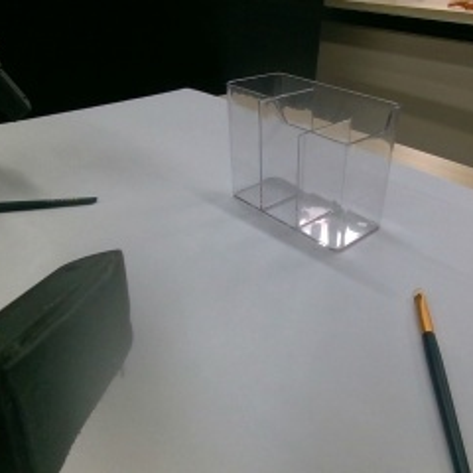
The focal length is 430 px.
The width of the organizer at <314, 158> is 13 centimetres.
